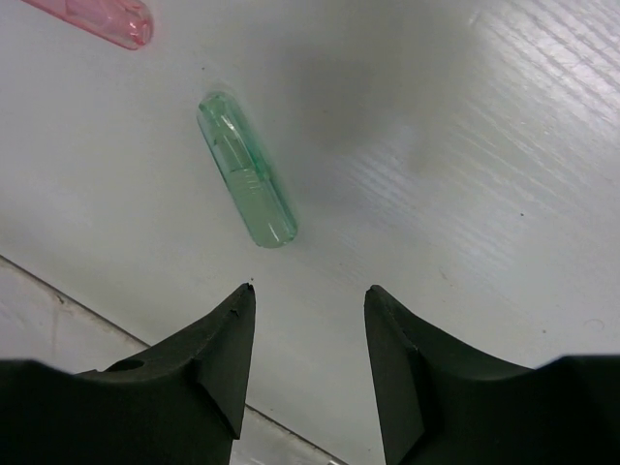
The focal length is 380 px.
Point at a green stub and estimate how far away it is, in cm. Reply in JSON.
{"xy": [237, 152], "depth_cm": 19.0}
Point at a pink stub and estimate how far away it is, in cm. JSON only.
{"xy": [123, 21], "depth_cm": 17.1}
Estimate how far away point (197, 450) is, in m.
0.073
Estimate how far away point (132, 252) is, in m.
0.272
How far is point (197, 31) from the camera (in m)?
0.172
